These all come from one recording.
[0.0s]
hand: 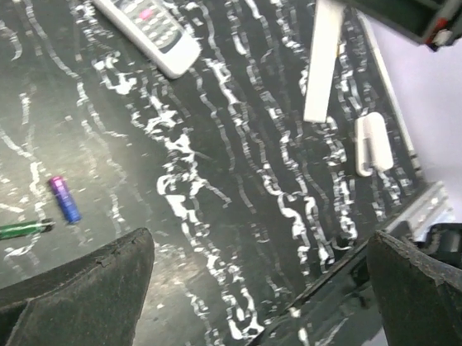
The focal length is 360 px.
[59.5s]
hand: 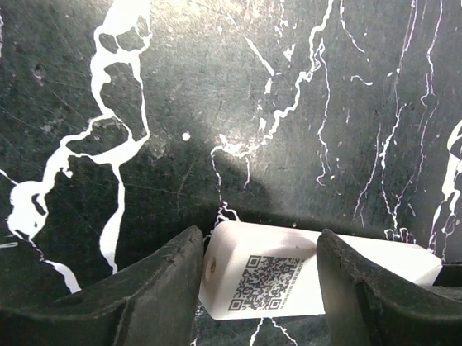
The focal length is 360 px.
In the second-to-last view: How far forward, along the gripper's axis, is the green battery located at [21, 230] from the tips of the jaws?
Something like 0.077 m.
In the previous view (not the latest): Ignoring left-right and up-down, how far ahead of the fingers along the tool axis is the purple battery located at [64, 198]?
Approximately 0.112 m.
